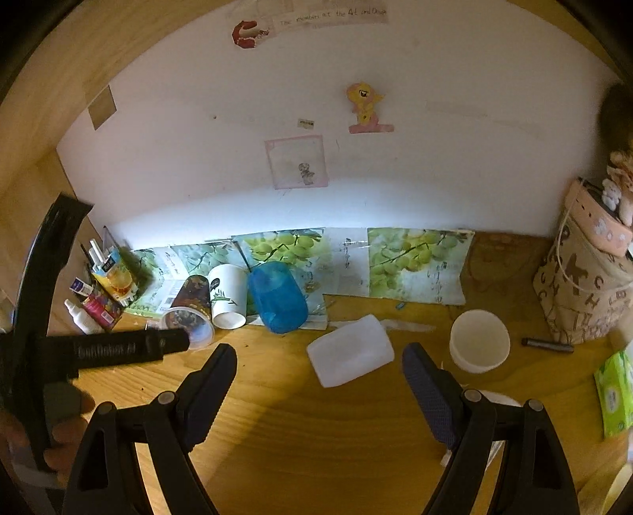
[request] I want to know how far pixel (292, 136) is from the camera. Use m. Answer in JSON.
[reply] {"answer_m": 0.248}
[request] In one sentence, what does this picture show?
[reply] It shows a wide-angle view of black gripper jaws over a wooden surface holding cups, pens and other small items in front of a white wall with stickers.
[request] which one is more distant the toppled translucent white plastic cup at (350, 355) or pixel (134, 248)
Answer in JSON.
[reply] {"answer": "pixel (134, 248)"}
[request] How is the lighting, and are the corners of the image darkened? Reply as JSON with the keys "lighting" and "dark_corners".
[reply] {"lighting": "warm and uneven, with the wall brighter toward the middle", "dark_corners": true}
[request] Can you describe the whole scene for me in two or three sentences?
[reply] A wooden desk or shelf surface stands against a white wall with a few stickers on it, and a strip of paper printed with green leaves runs along the back. Several cups, some pens and bottles, a fabric-covered basket and a green packet are spread around the surface. Black gripper jaws reach in from the bottom, and part of a hand shows at the left edge.
